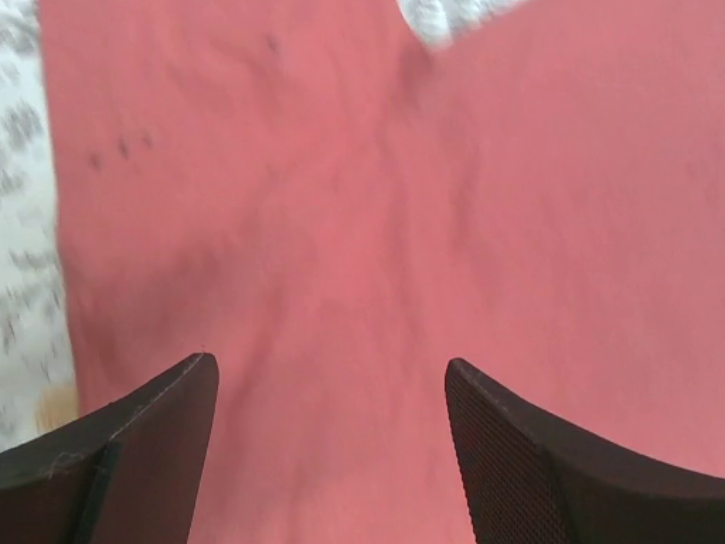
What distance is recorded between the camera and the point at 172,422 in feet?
0.356

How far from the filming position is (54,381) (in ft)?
0.893

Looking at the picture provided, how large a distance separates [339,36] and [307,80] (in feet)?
0.094

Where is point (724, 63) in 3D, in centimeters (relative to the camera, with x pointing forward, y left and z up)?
(33.4, -20.7, 11.9)

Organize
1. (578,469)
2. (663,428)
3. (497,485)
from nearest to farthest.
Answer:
(578,469) < (497,485) < (663,428)

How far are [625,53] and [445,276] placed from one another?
0.162 meters

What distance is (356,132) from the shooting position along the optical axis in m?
0.297

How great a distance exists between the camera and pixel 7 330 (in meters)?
0.268

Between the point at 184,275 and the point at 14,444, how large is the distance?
123 mm

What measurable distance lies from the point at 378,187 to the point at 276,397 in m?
0.124

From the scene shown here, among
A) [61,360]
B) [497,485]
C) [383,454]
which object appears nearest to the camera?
[497,485]

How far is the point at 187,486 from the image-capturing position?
0.394ft

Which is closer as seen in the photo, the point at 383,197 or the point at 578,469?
the point at 578,469

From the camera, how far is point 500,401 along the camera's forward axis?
0.110 metres

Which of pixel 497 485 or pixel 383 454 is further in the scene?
pixel 383 454

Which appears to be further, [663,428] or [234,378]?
[663,428]

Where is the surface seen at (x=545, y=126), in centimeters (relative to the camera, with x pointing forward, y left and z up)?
(31.5, -10.1, 8.0)

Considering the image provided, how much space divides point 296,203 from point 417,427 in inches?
5.42

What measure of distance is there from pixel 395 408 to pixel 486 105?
0.564 ft

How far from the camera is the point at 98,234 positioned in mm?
276

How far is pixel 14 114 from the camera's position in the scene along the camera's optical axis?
0.269 metres

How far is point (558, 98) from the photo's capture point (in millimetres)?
316

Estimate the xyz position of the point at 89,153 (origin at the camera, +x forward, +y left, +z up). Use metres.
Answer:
(0.275, 0.138, 0.060)
